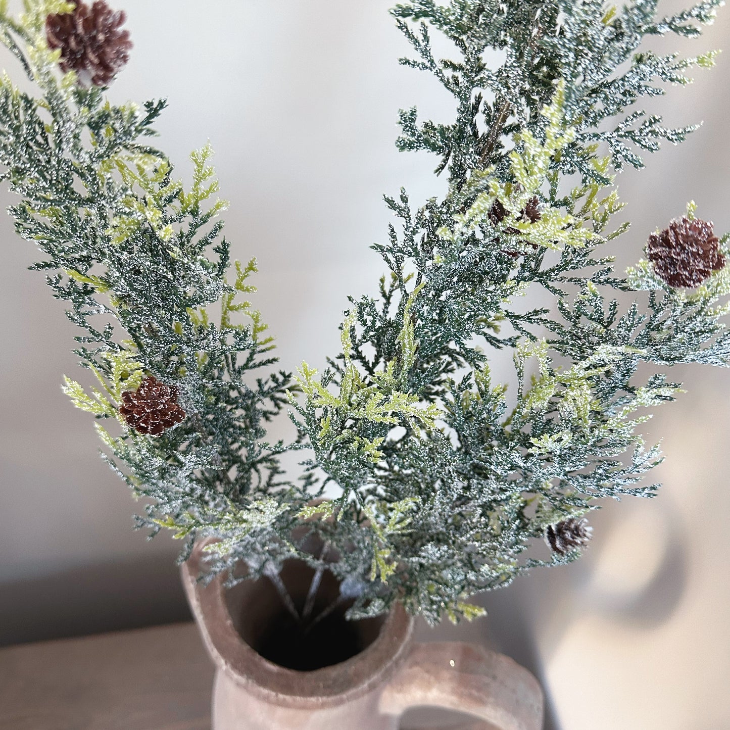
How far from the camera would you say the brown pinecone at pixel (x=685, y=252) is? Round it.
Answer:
29 centimeters.
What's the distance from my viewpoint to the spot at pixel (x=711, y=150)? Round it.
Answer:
35 centimeters.
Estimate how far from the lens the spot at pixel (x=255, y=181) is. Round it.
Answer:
40 centimeters.
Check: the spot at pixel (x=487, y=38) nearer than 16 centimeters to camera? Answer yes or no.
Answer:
No.
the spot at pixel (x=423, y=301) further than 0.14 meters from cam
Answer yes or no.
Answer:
Yes.
